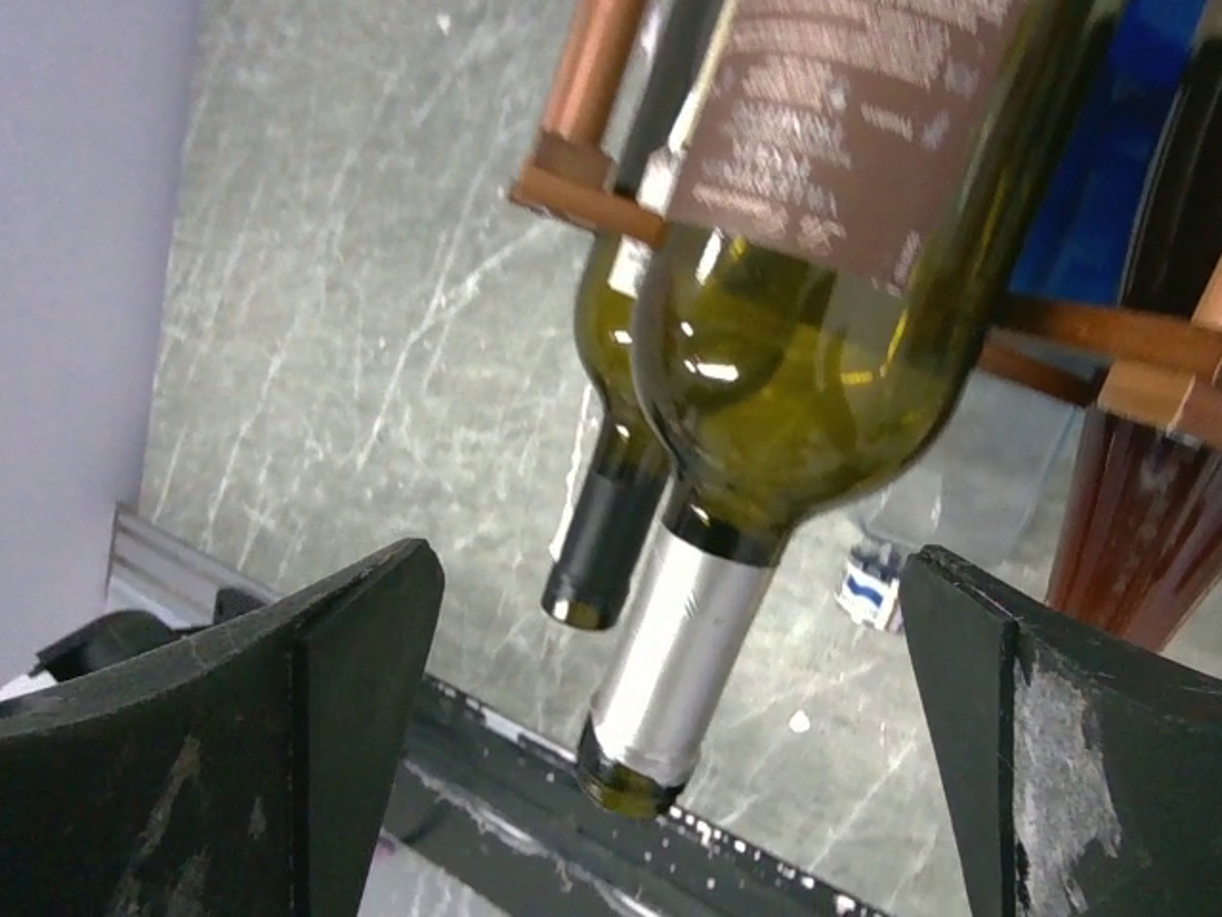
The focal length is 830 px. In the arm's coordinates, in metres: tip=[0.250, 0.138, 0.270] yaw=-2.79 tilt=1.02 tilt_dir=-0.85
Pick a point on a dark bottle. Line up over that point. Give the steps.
Dark bottle: at (1173, 505)
Where the gripper would land: (754, 548)
Gap right in the image ≈ 0.077 m
Gap up in the image ≈ 0.009 m
Image right, in the arm's axes = (cos(yaw), sin(yaw)) = (cos(-2.79), sin(-2.79)) = (-0.939, -0.344)
Image up, in the arm's axes = (-sin(yaw), cos(yaw)) = (0.344, -0.939)
Move = gap right × image right + gap up × image up = 0.077 × (-0.939, -0.344) + 0.009 × (0.344, -0.939) = (-0.069, -0.035) m
Target = tip + move = (0.250, 0.138) + (-0.069, -0.035) = (0.181, 0.103) m
Length of the move = √((-0.069)² + (-0.035)²) = 0.077 m
Lined up already (within 0.02 m)? 0.077 ≥ 0.02, so no
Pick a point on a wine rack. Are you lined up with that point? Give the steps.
Wine rack: at (1201, 381)
Where the gripper would land: (754, 548)
Gap right in the image ≈ 0.083 m
Gap up in the image ≈ 0.029 m
Image right, in the arm's axes = (cos(yaw), sin(yaw)) = (cos(-2.79), sin(-2.79)) = (-0.939, -0.344)
Image up, in the arm's axes = (-sin(yaw), cos(yaw)) = (0.344, -0.939)
Move = gap right × image right + gap up × image up = 0.083 × (-0.939, -0.344) + 0.029 × (0.344, -0.939) = (-0.068, -0.056) m
Target = tip + move = (0.250, 0.138) + (-0.068, -0.056) = (0.182, 0.082) m
Length of the move = √((-0.068)² + (-0.056)²) = 0.088 m
Lined up (within 0.02 m)? 0.088 ≥ 0.02, so no
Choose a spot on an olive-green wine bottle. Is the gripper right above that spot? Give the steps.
Olive-green wine bottle: at (886, 109)
Where the gripper would land: (754, 548)
Gap right in the image ≈ 0.039 m
Gap up in the image ≈ 0.076 m
Image right, in the arm's axes = (cos(yaw), sin(yaw)) = (cos(-2.79), sin(-2.79)) = (-0.939, -0.344)
Image up, in the arm's axes = (-sin(yaw), cos(yaw)) = (0.344, -0.939)
Move = gap right × image right + gap up × image up = 0.039 × (-0.939, -0.344) + 0.076 × (0.344, -0.939) = (-0.010, -0.085) m
Target = tip + move = (0.250, 0.138) + (-0.010, -0.085) = (0.240, 0.053) m
Length of the move = √((-0.010)² + (-0.085)²) = 0.086 m
Lined up (within 0.02 m)? 0.086 ≥ 0.02, so no
